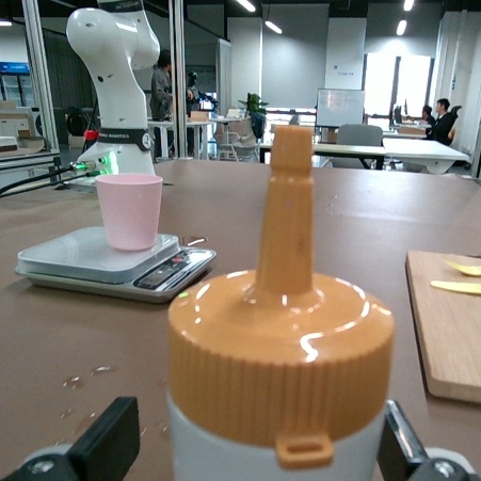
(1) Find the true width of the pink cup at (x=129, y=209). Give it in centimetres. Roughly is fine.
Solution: Approx. 6 cm.
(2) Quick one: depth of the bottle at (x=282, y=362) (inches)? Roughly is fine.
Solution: Approx. 3 in.
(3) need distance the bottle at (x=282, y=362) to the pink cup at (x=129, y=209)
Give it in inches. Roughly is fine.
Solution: Approx. 17 in.
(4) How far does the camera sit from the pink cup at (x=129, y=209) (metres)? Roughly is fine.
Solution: Approx. 0.47 m.
